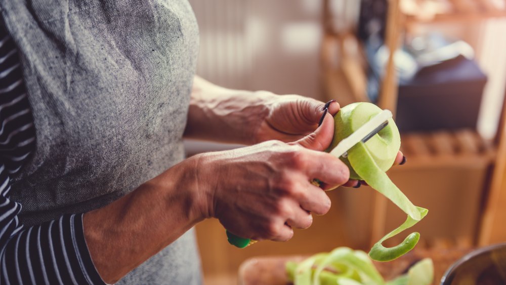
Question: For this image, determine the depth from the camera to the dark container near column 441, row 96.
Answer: 149.9 centimetres

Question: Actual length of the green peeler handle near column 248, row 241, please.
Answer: 10.5 centimetres

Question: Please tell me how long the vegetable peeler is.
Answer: 19.9 centimetres

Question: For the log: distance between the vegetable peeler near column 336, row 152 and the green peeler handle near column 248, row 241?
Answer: 12.3 centimetres

